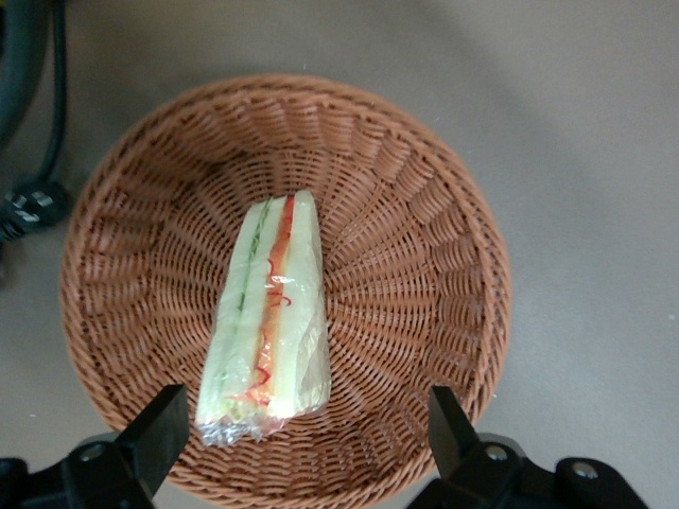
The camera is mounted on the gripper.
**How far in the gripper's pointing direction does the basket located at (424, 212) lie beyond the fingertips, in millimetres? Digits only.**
129

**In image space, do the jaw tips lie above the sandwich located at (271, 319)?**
no

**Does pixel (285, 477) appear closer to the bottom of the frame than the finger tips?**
yes

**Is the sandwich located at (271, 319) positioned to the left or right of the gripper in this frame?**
left

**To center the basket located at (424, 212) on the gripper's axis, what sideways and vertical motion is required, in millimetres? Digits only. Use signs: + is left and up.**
[-69, 64]

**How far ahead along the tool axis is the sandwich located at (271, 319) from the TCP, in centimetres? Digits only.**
5.5

